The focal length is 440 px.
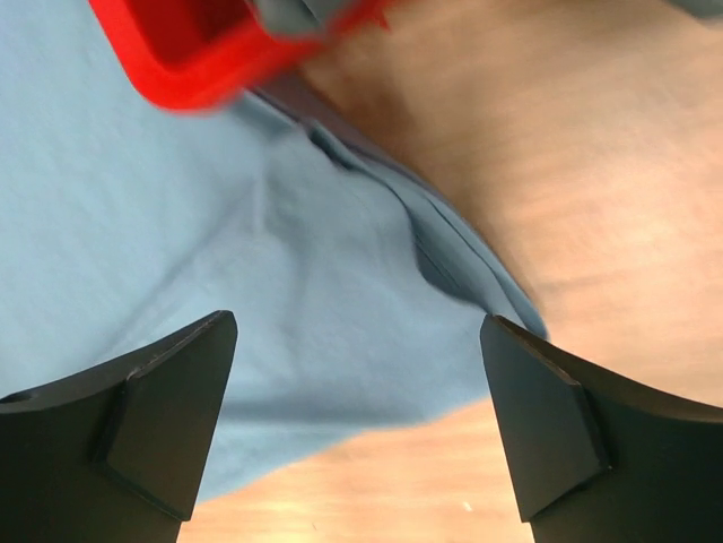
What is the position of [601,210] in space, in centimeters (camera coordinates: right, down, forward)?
(10.4, -2.6, 19.1)

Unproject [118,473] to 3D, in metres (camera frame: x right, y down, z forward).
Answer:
(-0.045, 0.037, 0.080)

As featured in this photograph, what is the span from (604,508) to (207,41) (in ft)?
0.561

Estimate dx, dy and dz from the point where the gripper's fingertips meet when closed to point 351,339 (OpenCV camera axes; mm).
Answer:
(-4, 21, 99)

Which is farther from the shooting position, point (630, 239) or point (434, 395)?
point (434, 395)

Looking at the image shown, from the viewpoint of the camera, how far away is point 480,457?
0.252 meters

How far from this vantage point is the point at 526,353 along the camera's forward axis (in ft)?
0.355

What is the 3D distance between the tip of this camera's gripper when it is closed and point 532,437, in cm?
6.6

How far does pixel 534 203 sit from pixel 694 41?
3.13 inches

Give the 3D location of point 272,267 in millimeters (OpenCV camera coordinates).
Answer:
(-50, -2, 246)

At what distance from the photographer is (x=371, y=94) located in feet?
0.657

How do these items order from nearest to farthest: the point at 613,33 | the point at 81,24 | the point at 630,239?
the point at 613,33, the point at 630,239, the point at 81,24

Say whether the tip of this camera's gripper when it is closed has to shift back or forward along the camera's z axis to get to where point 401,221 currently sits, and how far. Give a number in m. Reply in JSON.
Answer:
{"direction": "forward", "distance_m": 0.067}

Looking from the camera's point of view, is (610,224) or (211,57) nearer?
(211,57)

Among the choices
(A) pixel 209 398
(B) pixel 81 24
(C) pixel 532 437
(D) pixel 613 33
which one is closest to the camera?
(C) pixel 532 437

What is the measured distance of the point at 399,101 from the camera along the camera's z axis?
0.651ft

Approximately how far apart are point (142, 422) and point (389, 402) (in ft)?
0.603

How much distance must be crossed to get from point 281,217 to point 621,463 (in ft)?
0.637

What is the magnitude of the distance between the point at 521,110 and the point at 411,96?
0.155 feet

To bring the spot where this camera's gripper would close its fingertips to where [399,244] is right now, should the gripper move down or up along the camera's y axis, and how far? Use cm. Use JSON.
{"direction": "up", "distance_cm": 3.1}

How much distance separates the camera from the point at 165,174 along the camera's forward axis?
0.245 m

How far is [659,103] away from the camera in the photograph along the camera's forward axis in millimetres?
172

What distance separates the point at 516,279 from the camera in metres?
0.212

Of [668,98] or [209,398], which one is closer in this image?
[209,398]

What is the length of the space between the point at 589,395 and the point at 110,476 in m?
0.087

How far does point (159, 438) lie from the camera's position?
96mm

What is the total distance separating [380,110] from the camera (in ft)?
0.663
